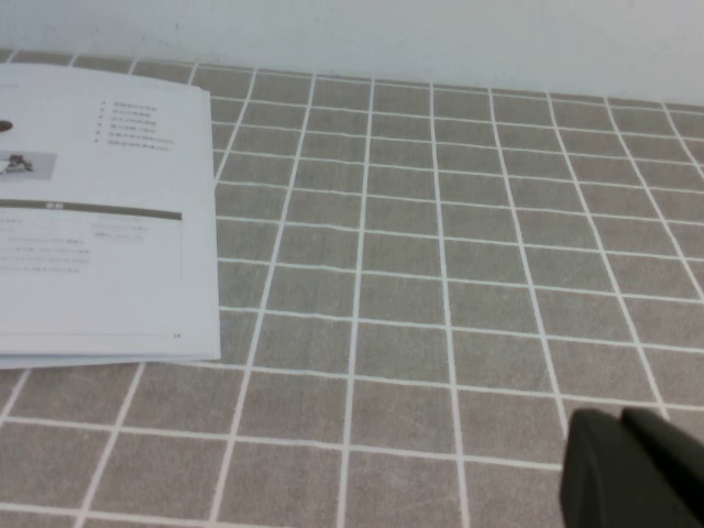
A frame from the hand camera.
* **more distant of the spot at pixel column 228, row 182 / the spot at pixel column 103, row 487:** the spot at pixel column 228, row 182
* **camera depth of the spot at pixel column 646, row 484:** 9cm
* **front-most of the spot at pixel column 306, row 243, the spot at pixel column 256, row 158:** the spot at pixel column 306, row 243
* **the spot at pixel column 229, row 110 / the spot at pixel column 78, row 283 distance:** 21cm
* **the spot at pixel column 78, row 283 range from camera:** 34cm
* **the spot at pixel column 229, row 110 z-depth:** 50cm
